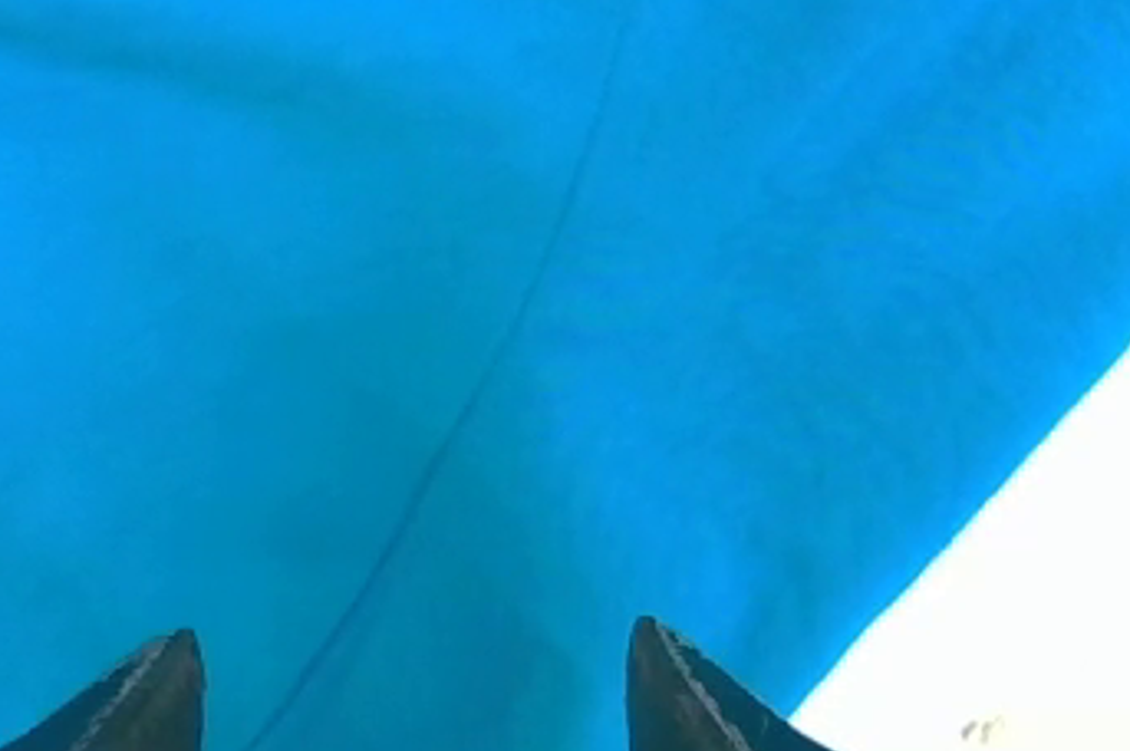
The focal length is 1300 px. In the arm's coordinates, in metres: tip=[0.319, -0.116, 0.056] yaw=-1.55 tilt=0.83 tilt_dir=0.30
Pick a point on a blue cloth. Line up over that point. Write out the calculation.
Blue cloth: at (400, 199)
Where the gripper would land: (486, 610)
Offset right in the picture ~ -0.012 m
Offset up in the picture ~ 0.058 m
Picture right, in the arm's axes = (cos(yaw), sin(yaw)) = (cos(-1.55), sin(-1.55)) = (0.021, -1.000)
Picture up, in the arm's axes = (-sin(yaw), cos(yaw)) = (1.000, 0.021)
Move = offset right * picture right + offset up * picture up = -0.012 * (0.021, -1.000) + 0.058 * (1.000, 0.021) = (0.058, 0.013) m
Goal = tip + move = (0.319, -0.116) + (0.058, 0.013) = (0.377, -0.103) m
Length of the move = sqrt(0.058**2 + 0.013**2) = 0.059 m
Lined up already (within 0.02 m)? 0.059 >= 0.02, so no
